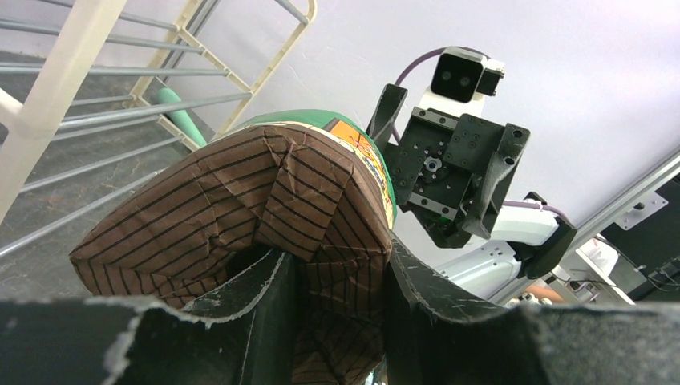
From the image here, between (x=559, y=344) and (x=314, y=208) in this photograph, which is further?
(x=314, y=208)

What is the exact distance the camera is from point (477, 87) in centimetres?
32.5

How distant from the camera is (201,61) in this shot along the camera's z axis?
0.89 meters

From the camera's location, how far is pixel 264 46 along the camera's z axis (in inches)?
33.54

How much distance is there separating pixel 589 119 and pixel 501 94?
0.19 metres

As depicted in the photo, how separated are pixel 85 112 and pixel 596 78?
3.235ft

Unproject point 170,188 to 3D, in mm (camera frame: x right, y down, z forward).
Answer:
(-55, -2, 108)

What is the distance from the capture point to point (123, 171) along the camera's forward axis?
0.54 m

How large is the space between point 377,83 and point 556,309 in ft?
2.73

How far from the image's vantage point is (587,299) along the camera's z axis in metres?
0.99

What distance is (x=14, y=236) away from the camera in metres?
0.36

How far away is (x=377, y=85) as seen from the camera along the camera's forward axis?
81.9cm

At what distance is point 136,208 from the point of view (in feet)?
0.36

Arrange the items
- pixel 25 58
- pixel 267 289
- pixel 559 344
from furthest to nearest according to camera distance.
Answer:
pixel 25 58
pixel 267 289
pixel 559 344

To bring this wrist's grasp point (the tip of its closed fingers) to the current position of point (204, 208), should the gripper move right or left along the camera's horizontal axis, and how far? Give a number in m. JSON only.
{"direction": "left", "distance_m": 0.042}

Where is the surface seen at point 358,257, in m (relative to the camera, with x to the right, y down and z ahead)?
(0.004, 0.020, 0.108)

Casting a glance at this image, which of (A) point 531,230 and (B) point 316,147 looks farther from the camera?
(A) point 531,230

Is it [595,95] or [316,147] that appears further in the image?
[595,95]

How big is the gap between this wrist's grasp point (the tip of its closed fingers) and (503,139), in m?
0.21

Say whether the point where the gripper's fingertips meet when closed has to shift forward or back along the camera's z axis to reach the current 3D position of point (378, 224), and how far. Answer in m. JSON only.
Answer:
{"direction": "back", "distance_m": 0.044}

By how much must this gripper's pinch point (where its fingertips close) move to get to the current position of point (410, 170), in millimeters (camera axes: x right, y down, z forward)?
(61, -40, 169)

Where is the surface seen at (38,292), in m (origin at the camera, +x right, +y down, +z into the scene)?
(-0.302, 0.096, 0.338)

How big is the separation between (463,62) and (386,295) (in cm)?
28.1

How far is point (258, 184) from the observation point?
4.25 inches

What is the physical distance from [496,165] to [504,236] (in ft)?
0.94

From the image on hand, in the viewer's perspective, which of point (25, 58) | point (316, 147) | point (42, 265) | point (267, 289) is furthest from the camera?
point (25, 58)

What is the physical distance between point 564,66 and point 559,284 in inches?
24.99
